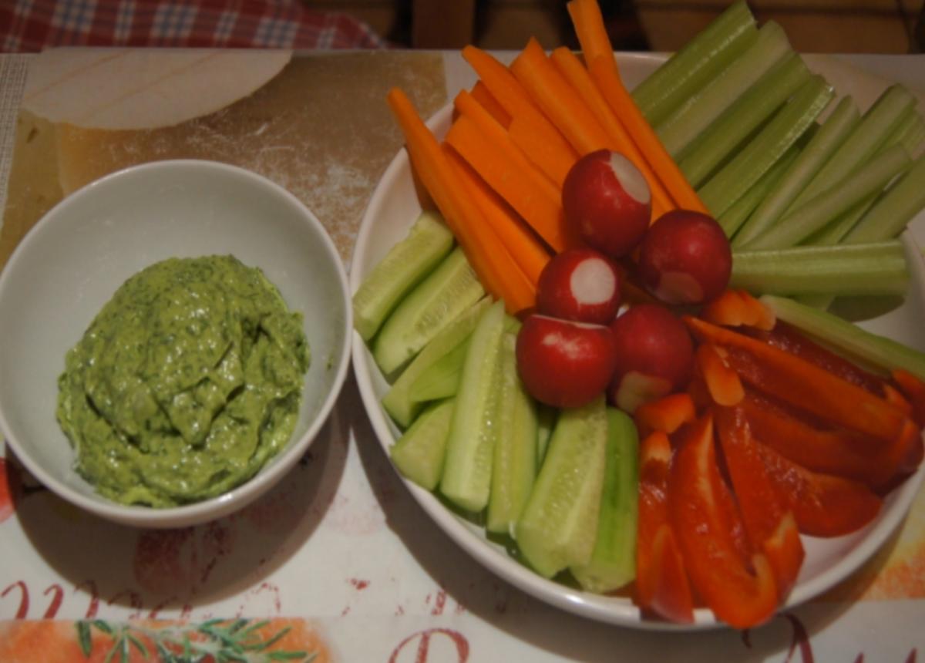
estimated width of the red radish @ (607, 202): 3.2 cm
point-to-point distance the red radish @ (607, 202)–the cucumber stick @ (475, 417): 9.2 cm
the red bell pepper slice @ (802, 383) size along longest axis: 8.7 cm
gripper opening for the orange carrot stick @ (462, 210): 1.2 cm
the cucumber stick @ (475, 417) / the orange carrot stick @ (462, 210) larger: the orange carrot stick
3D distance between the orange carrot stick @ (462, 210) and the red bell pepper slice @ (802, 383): 14.0 cm
